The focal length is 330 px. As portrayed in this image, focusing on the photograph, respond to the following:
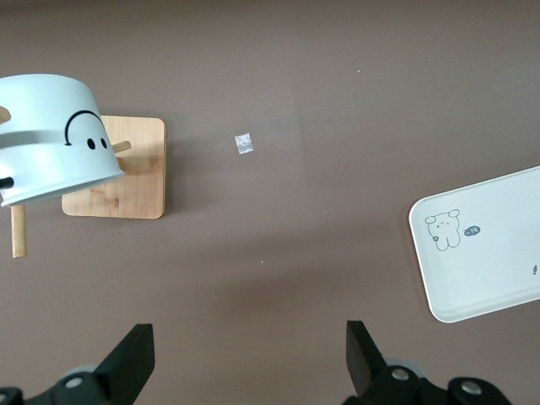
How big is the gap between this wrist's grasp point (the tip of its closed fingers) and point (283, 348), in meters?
0.43

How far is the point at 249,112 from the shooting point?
0.53 metres

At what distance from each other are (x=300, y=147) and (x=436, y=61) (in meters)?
0.26

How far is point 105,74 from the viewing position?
0.52 meters

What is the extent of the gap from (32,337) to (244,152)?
474 millimetres

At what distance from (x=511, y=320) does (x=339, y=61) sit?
1.731 ft

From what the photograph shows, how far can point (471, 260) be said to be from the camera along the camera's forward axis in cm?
54.7

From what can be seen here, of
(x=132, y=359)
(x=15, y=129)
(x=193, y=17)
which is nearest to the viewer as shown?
(x=132, y=359)

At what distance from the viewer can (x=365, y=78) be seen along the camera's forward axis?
52.5 centimetres

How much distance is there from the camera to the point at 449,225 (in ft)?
1.78

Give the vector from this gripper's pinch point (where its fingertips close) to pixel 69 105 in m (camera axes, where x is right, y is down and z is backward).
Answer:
(-0.150, -0.142, -0.091)

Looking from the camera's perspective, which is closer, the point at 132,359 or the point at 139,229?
the point at 132,359

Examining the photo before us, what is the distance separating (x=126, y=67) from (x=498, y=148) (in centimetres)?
62.0

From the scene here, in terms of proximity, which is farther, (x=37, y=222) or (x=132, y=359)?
(x=37, y=222)

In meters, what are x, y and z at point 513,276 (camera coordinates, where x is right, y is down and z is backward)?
(0.409, 0.119, -0.551)

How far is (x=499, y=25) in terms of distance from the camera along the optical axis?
1.711 feet

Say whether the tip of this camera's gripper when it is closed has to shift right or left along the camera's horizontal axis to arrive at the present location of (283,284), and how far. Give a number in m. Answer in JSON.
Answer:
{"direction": "right", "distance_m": 0.029}

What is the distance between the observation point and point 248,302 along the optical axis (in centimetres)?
54.9

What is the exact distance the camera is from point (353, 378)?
5.26 inches

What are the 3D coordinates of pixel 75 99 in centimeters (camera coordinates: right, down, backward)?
(-15.9, -8.6, -26.1)

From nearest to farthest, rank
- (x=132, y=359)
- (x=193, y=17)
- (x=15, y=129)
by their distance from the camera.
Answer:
(x=132, y=359) → (x=15, y=129) → (x=193, y=17)

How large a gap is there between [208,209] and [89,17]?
356 millimetres

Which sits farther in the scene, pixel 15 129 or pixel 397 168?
pixel 397 168

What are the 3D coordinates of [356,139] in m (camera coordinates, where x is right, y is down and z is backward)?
(0.136, -0.108, -0.532)

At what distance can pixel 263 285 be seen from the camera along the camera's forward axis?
1.793ft

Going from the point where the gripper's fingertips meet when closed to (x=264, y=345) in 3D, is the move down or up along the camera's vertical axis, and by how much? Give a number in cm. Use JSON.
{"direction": "down", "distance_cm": 17.5}

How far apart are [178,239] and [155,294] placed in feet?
0.33
